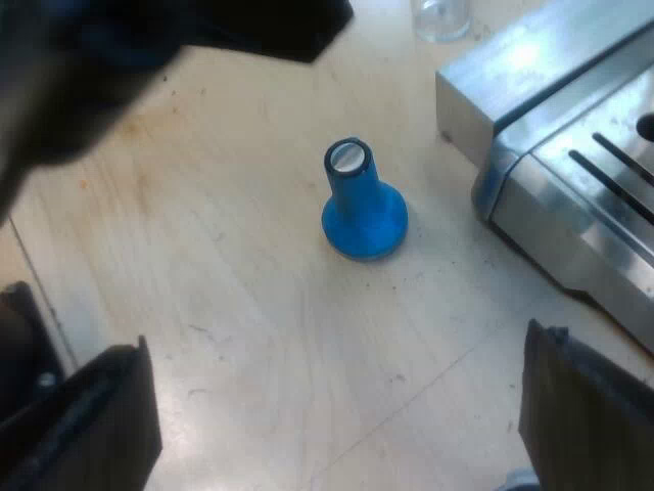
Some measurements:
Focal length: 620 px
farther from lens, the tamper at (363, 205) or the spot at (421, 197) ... the spot at (421, 197)
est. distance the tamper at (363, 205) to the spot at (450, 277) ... 6.7 cm
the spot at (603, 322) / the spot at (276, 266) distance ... 18.1 cm
